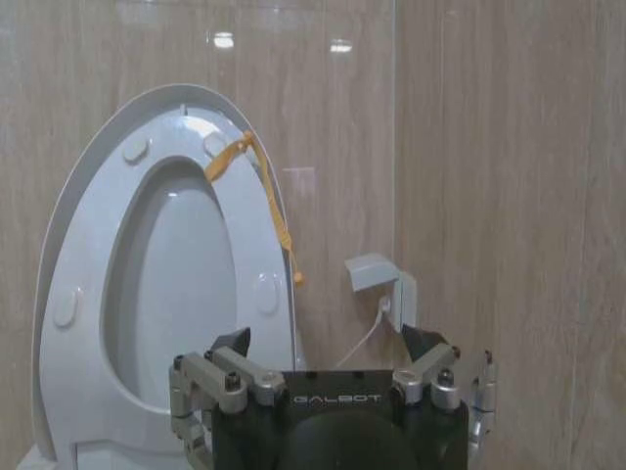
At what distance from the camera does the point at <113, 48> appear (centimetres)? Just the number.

75.9

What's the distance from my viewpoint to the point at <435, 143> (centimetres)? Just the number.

64.0

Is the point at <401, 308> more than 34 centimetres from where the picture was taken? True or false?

True

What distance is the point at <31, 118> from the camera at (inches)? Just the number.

29.0

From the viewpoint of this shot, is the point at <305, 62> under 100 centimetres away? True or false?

True

